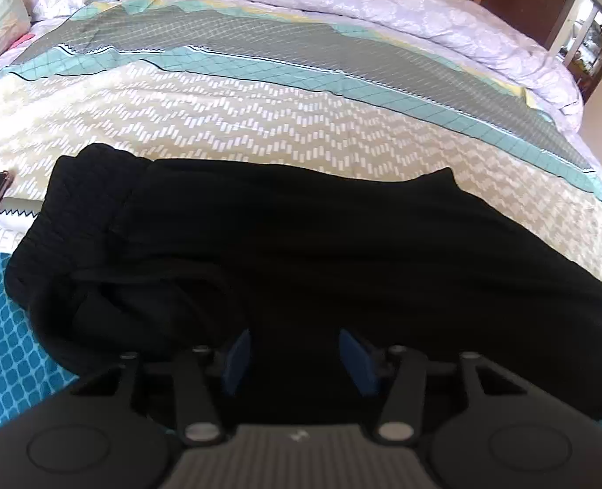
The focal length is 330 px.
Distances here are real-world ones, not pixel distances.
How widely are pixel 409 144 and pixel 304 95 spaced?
0.476 feet

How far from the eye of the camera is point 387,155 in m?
0.346

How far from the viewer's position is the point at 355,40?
1.882 feet

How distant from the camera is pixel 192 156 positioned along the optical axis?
28.1 cm

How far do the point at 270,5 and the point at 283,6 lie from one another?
0.037 m

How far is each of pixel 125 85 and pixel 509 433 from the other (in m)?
0.458

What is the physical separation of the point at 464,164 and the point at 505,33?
37.17 inches

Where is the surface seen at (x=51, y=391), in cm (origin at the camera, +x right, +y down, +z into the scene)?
(-14.7, 8.4, 13.6)

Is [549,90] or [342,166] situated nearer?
[342,166]

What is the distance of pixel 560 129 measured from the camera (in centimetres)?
66.7

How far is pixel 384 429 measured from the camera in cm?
5.9

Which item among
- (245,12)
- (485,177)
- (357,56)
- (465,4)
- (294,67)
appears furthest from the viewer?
(465,4)

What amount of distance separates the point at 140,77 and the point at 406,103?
0.378 metres

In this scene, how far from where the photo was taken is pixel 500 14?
1.548 m

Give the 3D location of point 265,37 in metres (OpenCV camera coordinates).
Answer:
(-0.062, -0.363, 0.489)

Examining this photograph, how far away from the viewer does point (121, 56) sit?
378 millimetres

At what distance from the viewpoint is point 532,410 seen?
0.180 feet

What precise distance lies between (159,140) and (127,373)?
266mm

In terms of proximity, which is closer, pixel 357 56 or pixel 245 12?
pixel 357 56

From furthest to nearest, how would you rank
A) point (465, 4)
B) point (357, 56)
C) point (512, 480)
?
point (465, 4) > point (357, 56) > point (512, 480)

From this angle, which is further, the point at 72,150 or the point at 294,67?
the point at 294,67

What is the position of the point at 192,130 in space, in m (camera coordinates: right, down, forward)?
(-0.109, -0.115, 0.303)

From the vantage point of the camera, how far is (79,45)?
15.00 inches
